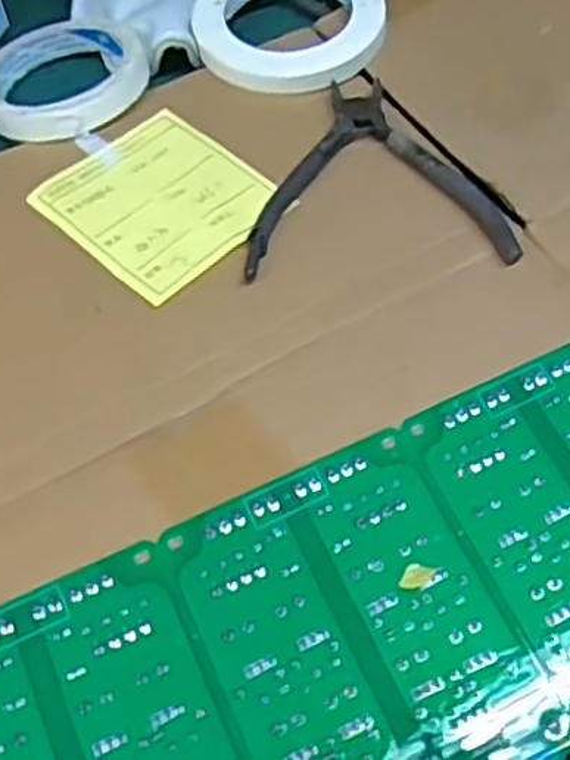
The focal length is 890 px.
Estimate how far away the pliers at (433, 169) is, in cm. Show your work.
Edge pixels: (247, 248), (523, 250)
Physical span across the view ≈ 14.5 cm
Span in pixels = √((523 − 247)² + (250 − 248)²) = 276 px
Depth = focal length × physical span / span in pixels = 890 × 14.5 / 276 = 46.8 cm
